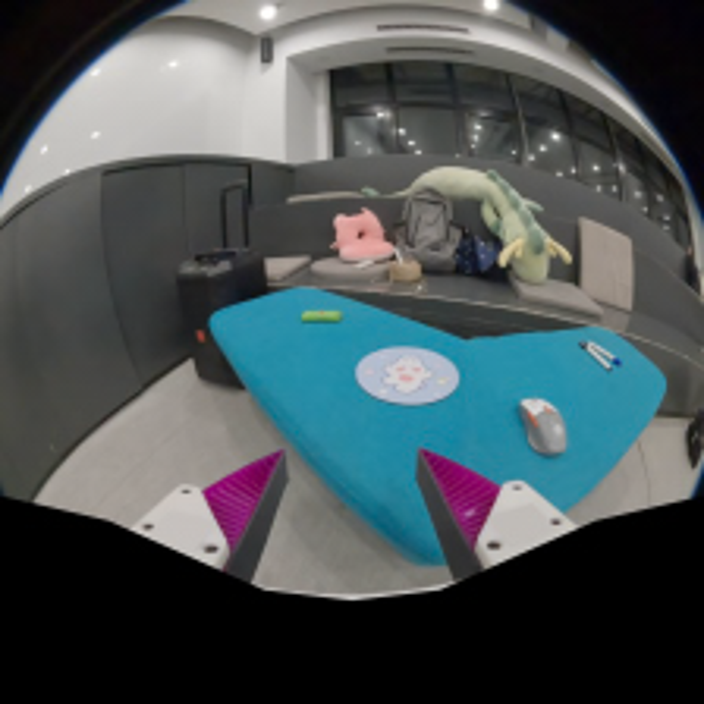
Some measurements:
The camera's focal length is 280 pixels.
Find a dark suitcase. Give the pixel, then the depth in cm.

199,293, 91.3 centimetres

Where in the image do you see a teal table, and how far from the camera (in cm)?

331,425, 40.9 centimetres

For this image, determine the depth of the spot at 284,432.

47.1 centimetres.

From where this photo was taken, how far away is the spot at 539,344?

62.1 centimetres.

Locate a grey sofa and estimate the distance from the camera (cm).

473,293, 102.3 centimetres

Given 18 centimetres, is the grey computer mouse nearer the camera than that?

No.

